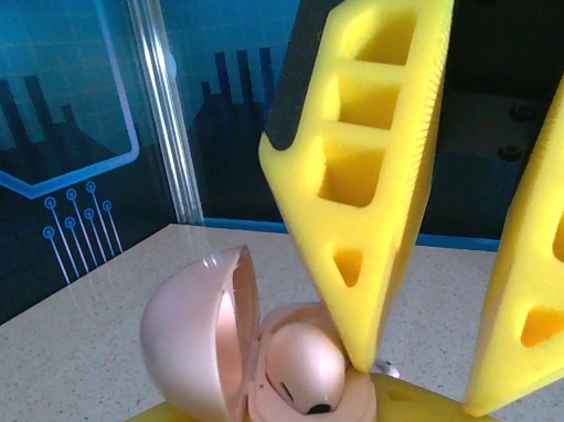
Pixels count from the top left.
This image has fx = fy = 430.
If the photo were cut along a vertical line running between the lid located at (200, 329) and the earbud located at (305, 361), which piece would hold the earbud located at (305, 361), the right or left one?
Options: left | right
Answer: right
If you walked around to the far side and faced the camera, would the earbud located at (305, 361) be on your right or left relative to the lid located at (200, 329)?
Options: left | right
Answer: left
